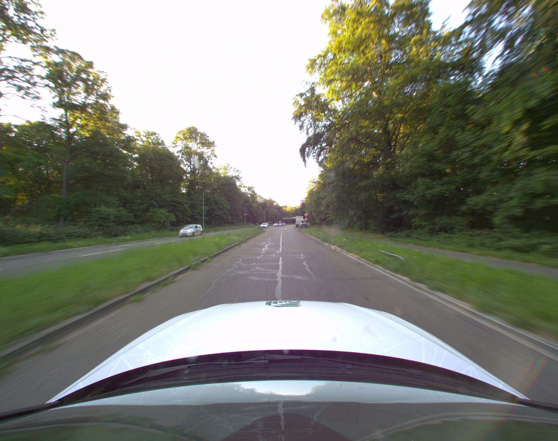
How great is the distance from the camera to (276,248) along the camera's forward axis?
1311 cm

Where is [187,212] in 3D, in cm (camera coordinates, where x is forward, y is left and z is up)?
(4083, 1740, 141)

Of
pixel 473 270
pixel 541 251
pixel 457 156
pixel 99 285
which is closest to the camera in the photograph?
pixel 99 285

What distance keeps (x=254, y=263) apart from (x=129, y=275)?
4.02 metres

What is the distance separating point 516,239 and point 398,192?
7.36 metres

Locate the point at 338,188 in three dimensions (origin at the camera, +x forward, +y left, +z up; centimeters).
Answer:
(1834, -511, 272)

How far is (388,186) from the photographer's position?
52.7ft

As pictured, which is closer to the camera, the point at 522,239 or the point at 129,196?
the point at 522,239

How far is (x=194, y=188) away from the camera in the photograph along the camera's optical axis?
51.0 metres

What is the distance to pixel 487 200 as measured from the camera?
988 centimetres

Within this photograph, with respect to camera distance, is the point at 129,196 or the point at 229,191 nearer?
the point at 129,196

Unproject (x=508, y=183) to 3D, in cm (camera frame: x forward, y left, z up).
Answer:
(947, -1021, 161)

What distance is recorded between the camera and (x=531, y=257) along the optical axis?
719 centimetres

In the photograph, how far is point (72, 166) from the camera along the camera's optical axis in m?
23.6

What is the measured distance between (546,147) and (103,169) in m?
34.8

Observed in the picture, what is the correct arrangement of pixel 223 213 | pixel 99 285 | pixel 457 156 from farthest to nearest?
1. pixel 223 213
2. pixel 457 156
3. pixel 99 285

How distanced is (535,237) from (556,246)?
151cm

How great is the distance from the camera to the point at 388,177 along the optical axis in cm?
1523

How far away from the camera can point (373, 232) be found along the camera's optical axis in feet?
73.6

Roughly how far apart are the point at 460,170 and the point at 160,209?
122 ft

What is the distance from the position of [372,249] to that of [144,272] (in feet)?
25.3

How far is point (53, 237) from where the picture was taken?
1838cm

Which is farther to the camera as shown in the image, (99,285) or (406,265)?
(406,265)
